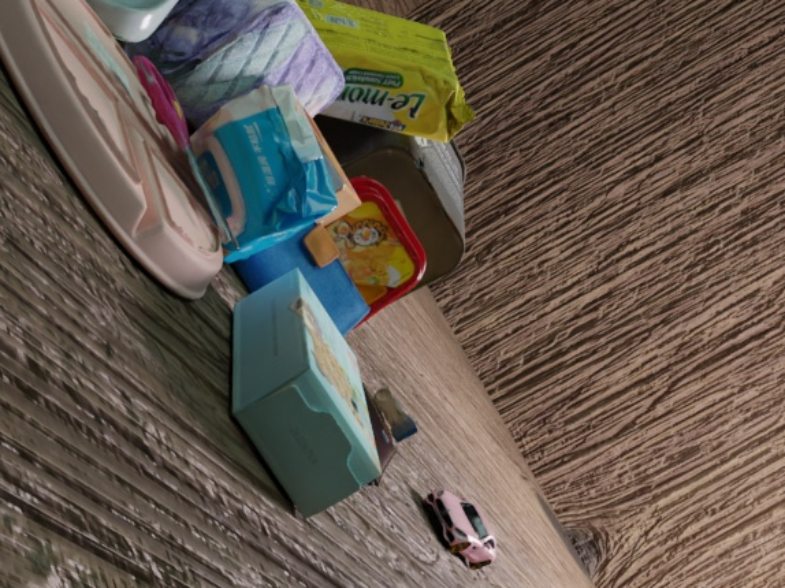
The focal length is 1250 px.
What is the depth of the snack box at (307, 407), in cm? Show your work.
Edges: (240, 301), (362, 487)
Actual size ≈ 13.0 cm
Size in pixels = sqrt((362 - 240)^2 + (487 - 301)^2) = 222 px
Distance from the camera = focal length * actual size / size in pixels = 1250 * 13.0 / 222 = 73.2 cm
